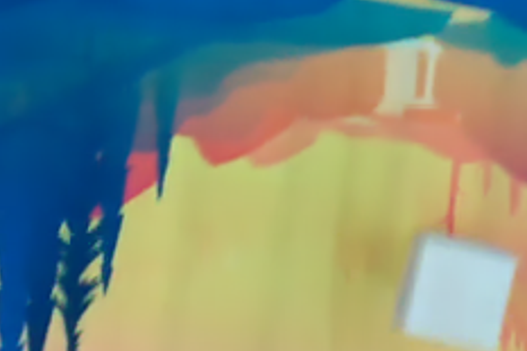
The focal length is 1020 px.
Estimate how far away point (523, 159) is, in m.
0.41
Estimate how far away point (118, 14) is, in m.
0.42
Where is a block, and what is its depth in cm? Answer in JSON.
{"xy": [460, 272], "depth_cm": 32.6}
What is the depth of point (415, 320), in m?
0.33
